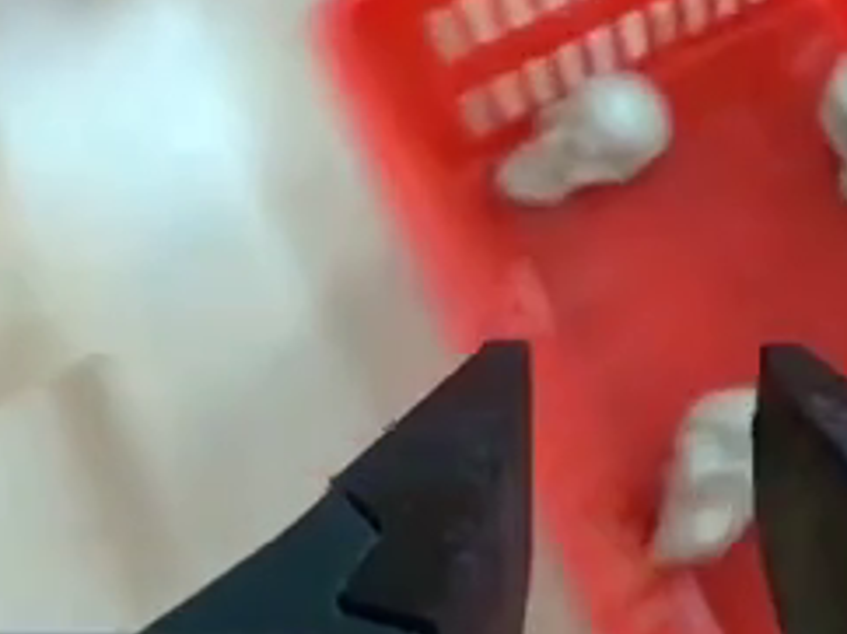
gripper opening for the small white trinket seen at column 607, row 131	18 mm
real length of the small white trinket seen at column 607, row 131	36 mm
